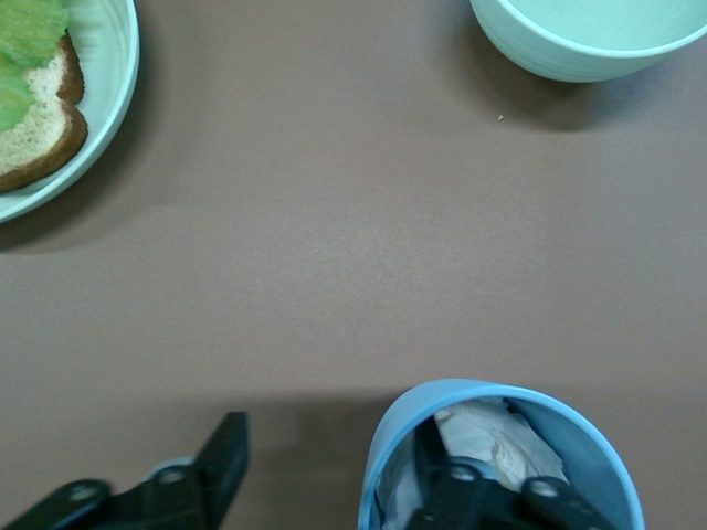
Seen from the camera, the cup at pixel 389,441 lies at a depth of 0.14 m.
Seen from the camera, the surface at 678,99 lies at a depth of 0.24 m.
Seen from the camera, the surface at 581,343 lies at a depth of 0.22 m.
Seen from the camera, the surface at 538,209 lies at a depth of 0.23 m.
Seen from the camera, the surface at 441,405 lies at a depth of 0.15 m.
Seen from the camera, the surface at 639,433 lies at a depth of 0.22 m.
